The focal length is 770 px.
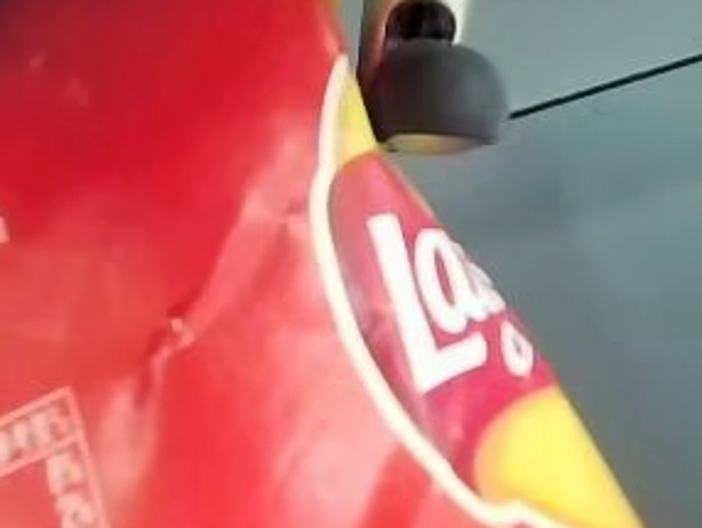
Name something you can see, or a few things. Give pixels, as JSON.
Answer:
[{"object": "can", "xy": [197, 413]}]

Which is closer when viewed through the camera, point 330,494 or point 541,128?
point 330,494

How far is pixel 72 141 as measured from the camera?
68mm

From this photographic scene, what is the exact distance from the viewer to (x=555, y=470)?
0.08 m

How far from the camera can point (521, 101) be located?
0.26 m

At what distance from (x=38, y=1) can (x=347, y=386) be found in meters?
0.05

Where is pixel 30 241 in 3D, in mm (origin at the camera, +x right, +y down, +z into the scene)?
(-29, -2, 68)

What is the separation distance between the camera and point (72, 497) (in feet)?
0.22

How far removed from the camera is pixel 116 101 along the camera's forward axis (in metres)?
0.07

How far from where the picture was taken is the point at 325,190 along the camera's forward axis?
0.230 ft

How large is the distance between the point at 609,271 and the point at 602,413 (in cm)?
4.3

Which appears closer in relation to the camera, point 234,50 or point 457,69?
point 234,50

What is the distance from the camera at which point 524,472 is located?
74 millimetres

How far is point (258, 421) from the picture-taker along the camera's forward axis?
6.6cm

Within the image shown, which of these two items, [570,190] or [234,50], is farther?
[570,190]

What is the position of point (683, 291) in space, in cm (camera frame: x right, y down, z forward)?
(10.1, 0.7, 26.9)

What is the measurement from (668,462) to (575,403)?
0.03 metres

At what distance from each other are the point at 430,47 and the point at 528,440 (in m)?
0.07
